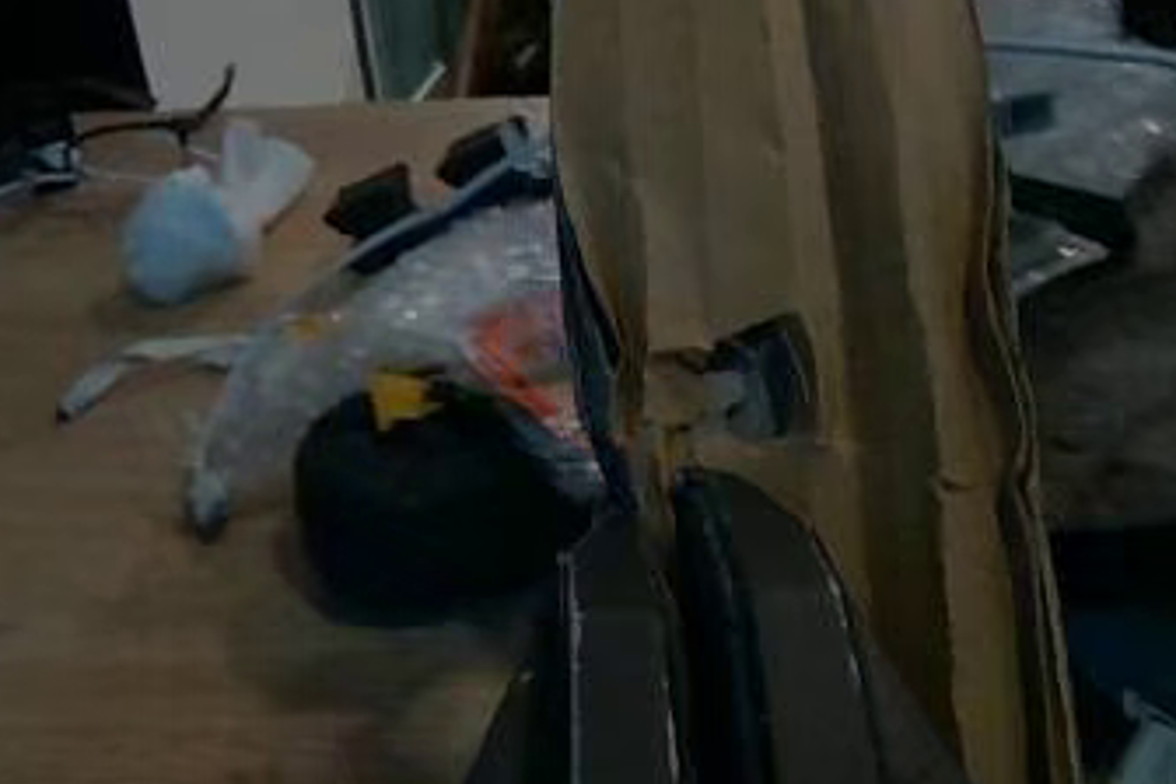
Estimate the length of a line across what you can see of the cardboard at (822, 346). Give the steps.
True span: about 3.8 cm
Edge pixels: (617, 379), (1014, 317)
Span in the image = sqrt((1014 - 617)^2 + (379 - 317)^2) = 402 px
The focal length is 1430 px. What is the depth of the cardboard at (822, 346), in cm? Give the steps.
Distance = focal length * true span / span in the image = 1430 * 3.8 / 402 = 13.5 cm
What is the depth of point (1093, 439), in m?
0.267
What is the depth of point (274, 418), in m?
0.405
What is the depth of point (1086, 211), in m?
0.330
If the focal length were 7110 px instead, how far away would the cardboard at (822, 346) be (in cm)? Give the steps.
Distance = focal length * true span / span in the image = 7110 * 3.8 / 402 = 67.2 cm
